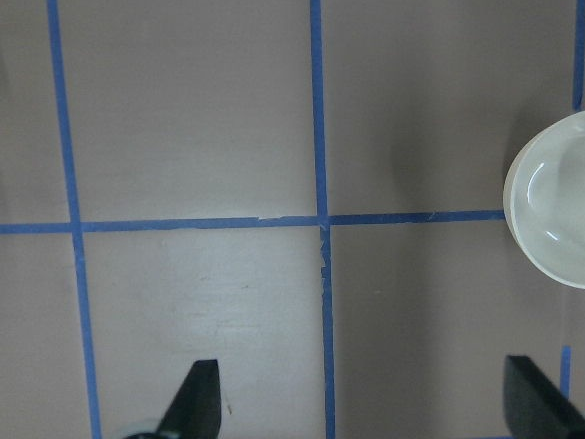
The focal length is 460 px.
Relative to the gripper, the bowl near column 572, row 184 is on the right.
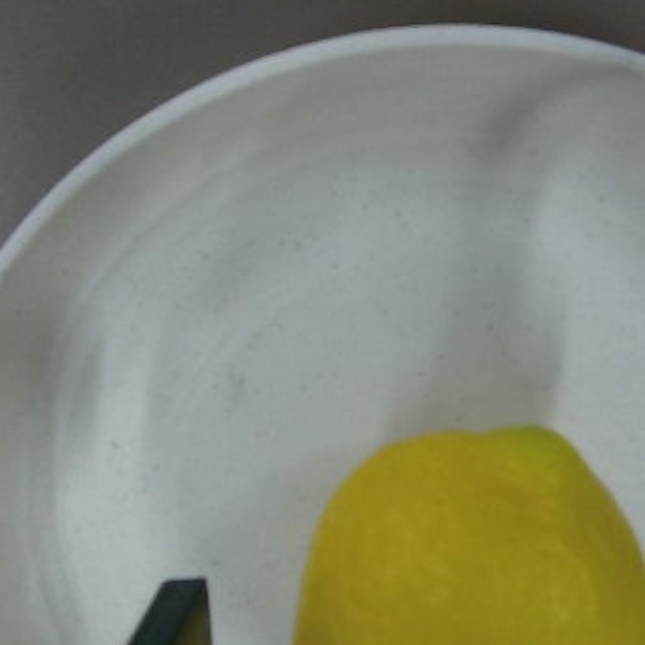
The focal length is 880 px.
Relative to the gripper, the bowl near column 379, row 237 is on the left.
